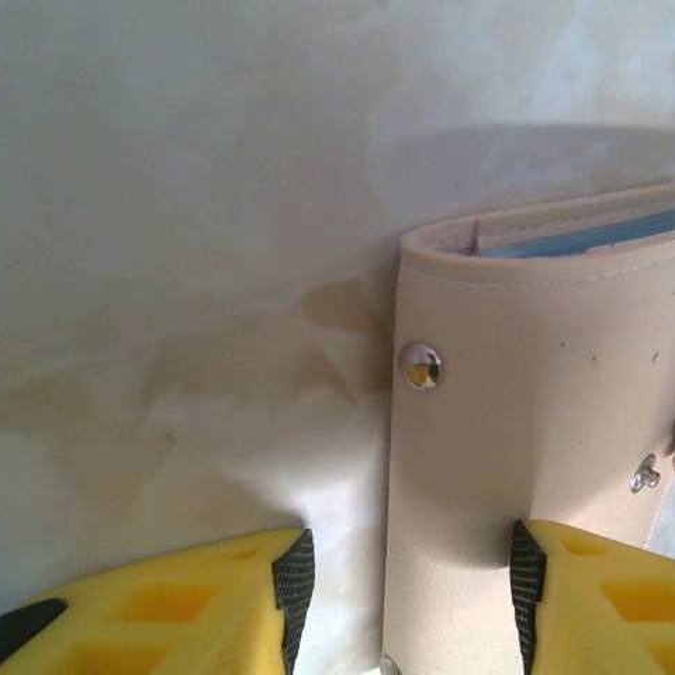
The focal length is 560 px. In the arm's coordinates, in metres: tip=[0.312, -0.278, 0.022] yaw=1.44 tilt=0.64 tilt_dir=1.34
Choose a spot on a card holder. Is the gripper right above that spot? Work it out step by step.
Card holder: at (556, 355)
Spot straight below the gripper: (408, 544)
Offset right in the image ≈ 0.015 m
Offset up in the image ≈ 0.038 m
Image right, in the arm's axes = (cos(yaw), sin(yaw)) = (cos(1.44), sin(1.44)) = (0.130, 0.991)
Image up, in the arm's axes = (-sin(yaw), cos(yaw)) = (-0.991, 0.130)
Move = offset right × image right + offset up × image up = 0.015 × (0.130, 0.991) + 0.038 × (-0.991, 0.130) = (-0.036, 0.020) m
New position = tip + move = (0.312, -0.278) + (-0.036, 0.020) = (0.276, -0.258) m
Distance to move = √((-0.036)² + 0.020²) = 0.041 m
Lined up (within 0.02 m)? 0.041 ≥ 0.02, so no
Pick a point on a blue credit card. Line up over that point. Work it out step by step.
Blue credit card: at (574, 242)
Spot straight below the gripper: (408, 544)
Offset right in the image ≈ 0.037 m
Offset up in the image ≈ 0.045 m
Image right, in the arm's axes = (cos(yaw), sin(yaw)) = (cos(1.44), sin(1.44)) = (0.130, 0.991)
Image up, in the arm's axes = (-sin(yaw), cos(yaw)) = (-0.991, 0.130)
Move = offset right × image right + offset up × image up = 0.037 × (0.130, 0.991) + 0.045 × (-0.991, 0.130) = (-0.040, 0.043) m
New position = tip + move = (0.312, -0.278) + (-0.040, 0.043) = (0.272, -0.235) m
Distance to move = √((-0.040)² + 0.043²) = 0.059 m
Lined up to begin with (within 0.02 m)? 0.059 ≥ 0.02, so no
